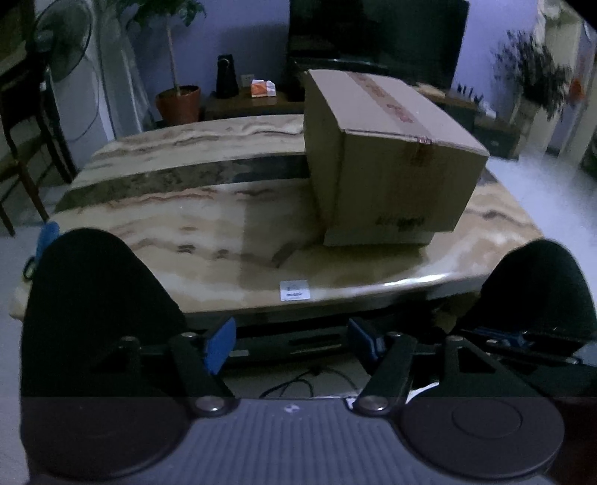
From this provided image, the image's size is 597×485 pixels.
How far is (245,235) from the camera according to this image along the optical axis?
0.479m

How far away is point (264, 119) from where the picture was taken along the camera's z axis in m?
0.810

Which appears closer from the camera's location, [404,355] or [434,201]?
[404,355]

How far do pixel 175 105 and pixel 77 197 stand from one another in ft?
2.718

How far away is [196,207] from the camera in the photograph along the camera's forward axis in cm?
52.4

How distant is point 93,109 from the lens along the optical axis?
38.68 inches

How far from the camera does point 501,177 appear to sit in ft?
4.953

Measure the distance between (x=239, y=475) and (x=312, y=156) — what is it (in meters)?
0.537

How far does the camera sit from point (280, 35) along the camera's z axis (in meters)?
1.248

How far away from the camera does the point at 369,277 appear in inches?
17.02

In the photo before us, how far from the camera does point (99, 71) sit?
0.898 meters

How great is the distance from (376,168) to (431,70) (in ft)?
5.459

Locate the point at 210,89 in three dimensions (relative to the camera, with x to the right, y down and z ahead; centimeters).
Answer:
(-50.4, -104.6, 143.1)

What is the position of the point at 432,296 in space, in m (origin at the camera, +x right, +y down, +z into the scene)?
(0.260, 0.069, 0.464)

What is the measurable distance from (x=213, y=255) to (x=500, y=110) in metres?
2.767

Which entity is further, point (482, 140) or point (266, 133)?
point (482, 140)

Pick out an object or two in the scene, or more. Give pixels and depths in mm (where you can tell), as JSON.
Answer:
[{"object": "small white label", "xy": [294, 290], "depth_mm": 411}, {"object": "floor", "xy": [298, 384], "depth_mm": 690}, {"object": "fan", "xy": [67, 40]}, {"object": "potted plant", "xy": [179, 102], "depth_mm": 1126}, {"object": "sealed cardboard box", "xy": [388, 157], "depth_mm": 305}, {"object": "dark screen", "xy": [377, 33], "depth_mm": 1102}]

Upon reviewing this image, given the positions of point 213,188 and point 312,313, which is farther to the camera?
point 213,188
